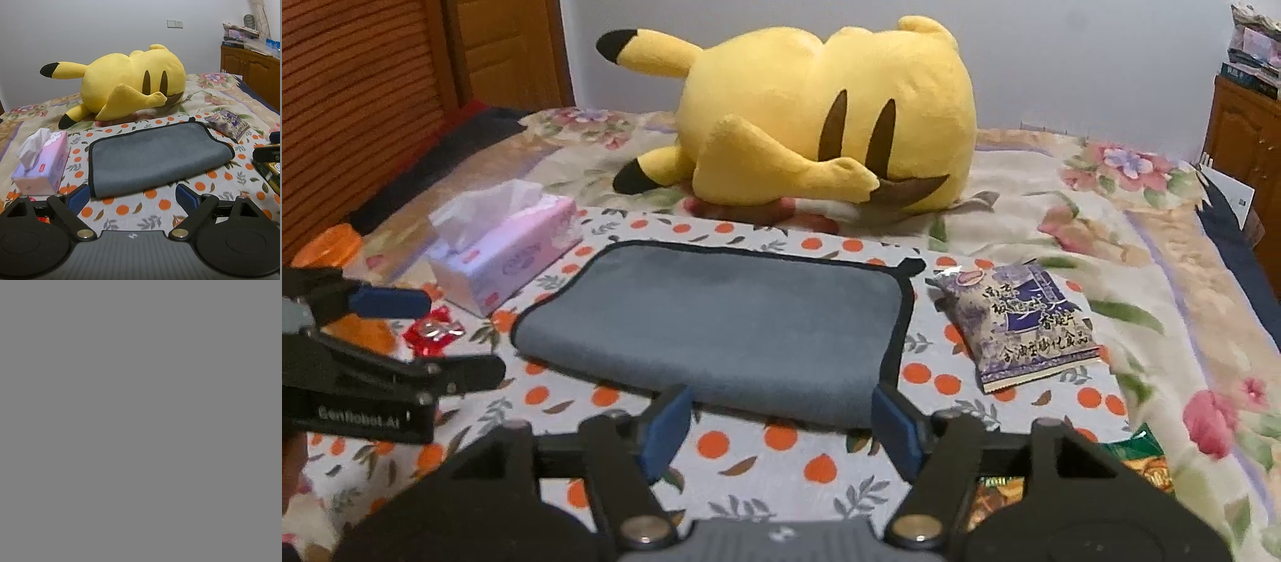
> If you measured straight from the pink tissue box near x=44, y=163 to the grey towel near x=154, y=159 with a ruler, what would you get?
21.5 cm
> Of the two, the grey towel near x=154, y=159 and the pink tissue box near x=44, y=163, which one is farther back?
The grey towel
> How much distance separates the camera from the surface at x=163, y=187?
27.5 cm
> How far from the camera would you say the surface at x=65, y=167 is?
33.4 cm
> what depth is the surface at x=244, y=112 at
53.5 cm
> Based on this photo, what's the distance between the surface at x=135, y=19 and the surface at x=163, y=187?
155.5 cm
> Is the surface at x=206, y=199 set back farther from the camera than the surface at x=135, y=19? Return a boolean.
False
